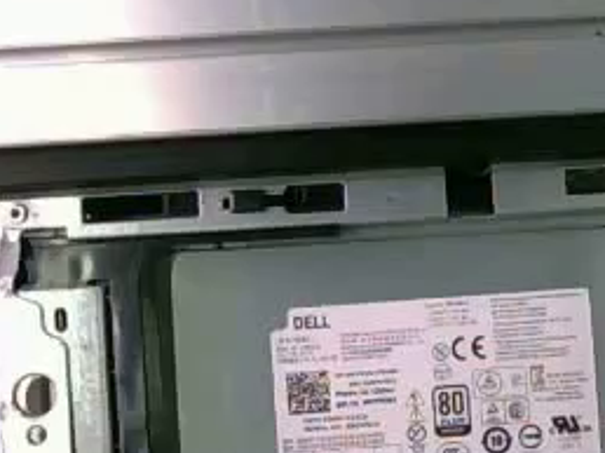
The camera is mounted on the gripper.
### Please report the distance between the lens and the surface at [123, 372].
217 millimeters

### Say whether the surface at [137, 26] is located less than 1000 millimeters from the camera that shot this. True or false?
True

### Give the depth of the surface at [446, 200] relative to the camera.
213 millimeters

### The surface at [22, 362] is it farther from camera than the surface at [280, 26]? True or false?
False

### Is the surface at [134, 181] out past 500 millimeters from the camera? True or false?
False

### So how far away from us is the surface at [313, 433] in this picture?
222 millimeters

